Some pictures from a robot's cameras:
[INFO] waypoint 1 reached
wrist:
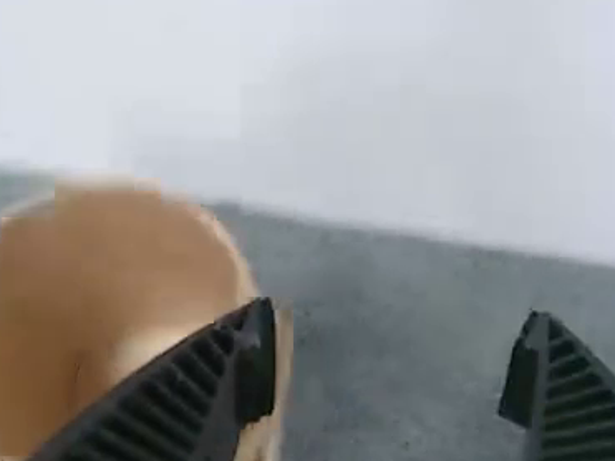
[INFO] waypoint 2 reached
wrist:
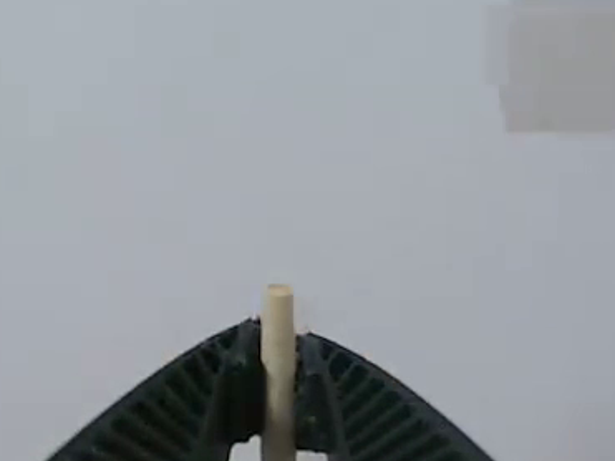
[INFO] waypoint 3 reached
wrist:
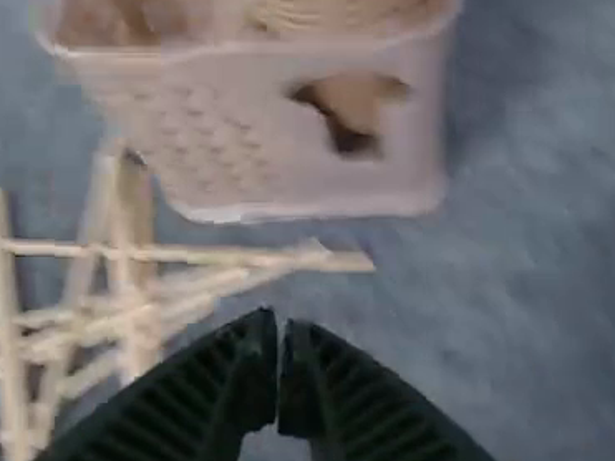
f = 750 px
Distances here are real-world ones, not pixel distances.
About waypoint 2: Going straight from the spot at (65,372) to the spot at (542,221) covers 11.0 inches.
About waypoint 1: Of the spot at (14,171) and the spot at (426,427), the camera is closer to the spot at (426,427).
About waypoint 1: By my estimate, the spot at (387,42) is 15.2 inches from the camera.
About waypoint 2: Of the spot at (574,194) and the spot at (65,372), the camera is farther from the spot at (65,372).
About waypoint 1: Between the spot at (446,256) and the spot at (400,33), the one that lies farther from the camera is the spot at (446,256).
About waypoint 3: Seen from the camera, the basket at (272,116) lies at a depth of 12.3 inches.
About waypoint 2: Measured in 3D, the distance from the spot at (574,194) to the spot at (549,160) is 0.8 inches.
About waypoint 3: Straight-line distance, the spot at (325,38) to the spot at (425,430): 7.3 inches.
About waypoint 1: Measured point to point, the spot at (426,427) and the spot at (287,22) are 8.8 inches apart.
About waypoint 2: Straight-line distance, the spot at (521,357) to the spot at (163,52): 9.5 inches.
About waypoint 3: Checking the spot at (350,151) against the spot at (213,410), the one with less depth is the spot at (213,410).
